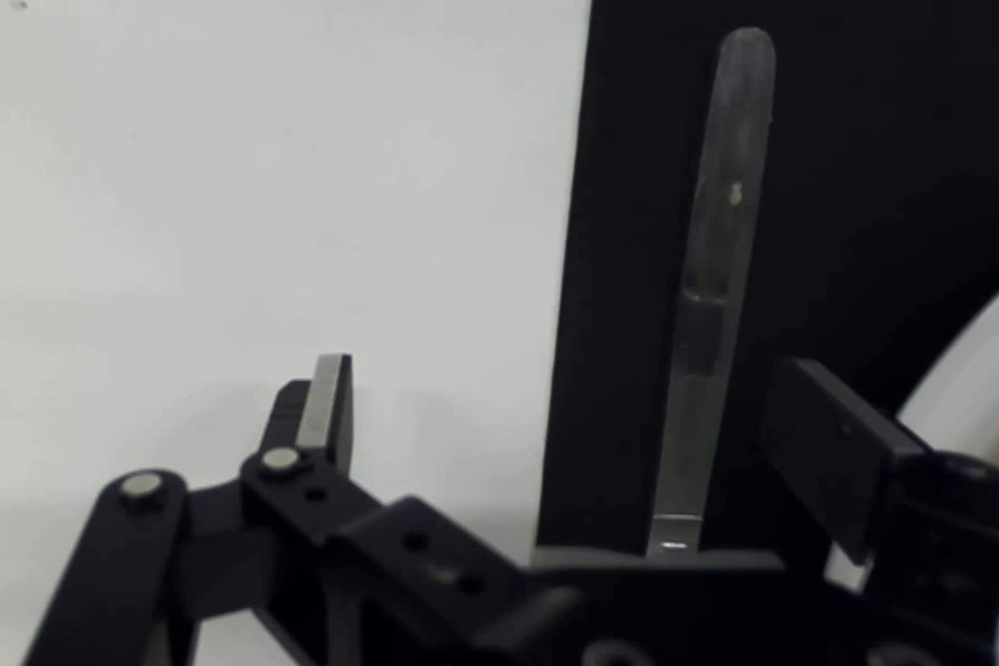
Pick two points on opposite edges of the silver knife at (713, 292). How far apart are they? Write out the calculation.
Actual size: about 1.5 cm
Opposite edges: (679, 287), (744, 297)
Size in pixels = sqrt((744 - 679)^2 + (297 - 287)^2) = 66 px
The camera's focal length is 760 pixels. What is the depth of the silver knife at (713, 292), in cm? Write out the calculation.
Depth = focal length * actual size / size in pixels = 760 * 1.5 / 66 = 17.3 cm
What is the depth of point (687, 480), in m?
0.18
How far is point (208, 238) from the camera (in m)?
0.17
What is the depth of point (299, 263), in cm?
16.9
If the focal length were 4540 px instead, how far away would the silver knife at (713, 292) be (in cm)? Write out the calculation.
Depth = focal length * actual size / size in pixels = 4540 * 1.5 / 66 = 103.2 cm
